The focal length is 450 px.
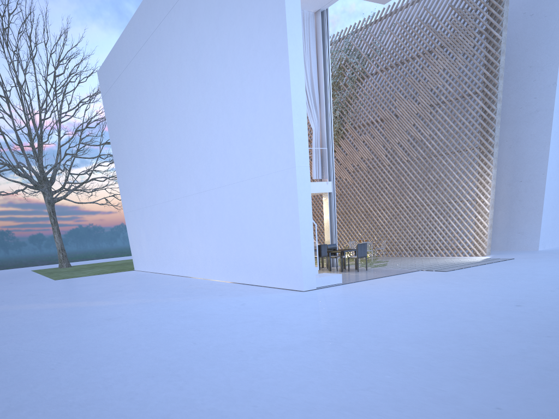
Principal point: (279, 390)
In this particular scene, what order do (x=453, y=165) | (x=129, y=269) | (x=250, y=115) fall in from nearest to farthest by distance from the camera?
1. (x=250, y=115)
2. (x=453, y=165)
3. (x=129, y=269)

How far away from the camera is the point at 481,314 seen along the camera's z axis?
354 centimetres

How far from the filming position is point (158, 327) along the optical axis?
4.18m

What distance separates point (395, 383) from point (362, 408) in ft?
1.18

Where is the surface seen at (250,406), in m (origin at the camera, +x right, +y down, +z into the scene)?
(-0.14, 0.08, 2.14)

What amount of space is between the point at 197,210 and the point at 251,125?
2.23 metres

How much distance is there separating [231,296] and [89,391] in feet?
11.0

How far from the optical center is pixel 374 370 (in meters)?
2.48

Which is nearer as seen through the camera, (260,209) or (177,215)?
(260,209)

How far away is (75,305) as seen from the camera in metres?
6.10

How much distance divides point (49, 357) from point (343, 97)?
27.3 feet

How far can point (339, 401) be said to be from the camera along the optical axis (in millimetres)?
2096

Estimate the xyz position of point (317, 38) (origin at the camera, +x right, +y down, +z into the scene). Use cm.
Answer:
(59, -536, 685)

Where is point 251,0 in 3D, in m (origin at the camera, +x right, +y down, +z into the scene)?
(-0.31, -4.29, 4.95)

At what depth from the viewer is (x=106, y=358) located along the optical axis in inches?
127

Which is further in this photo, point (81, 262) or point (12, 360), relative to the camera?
point (81, 262)

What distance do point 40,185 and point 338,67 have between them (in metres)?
9.99

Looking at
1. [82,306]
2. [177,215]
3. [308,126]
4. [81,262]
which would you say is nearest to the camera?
[82,306]

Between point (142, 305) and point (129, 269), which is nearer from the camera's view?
point (142, 305)

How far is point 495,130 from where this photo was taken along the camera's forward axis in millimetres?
6995

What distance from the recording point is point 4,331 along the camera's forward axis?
4.63m

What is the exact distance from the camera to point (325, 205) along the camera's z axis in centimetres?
768

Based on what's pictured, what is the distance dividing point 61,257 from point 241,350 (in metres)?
15.5
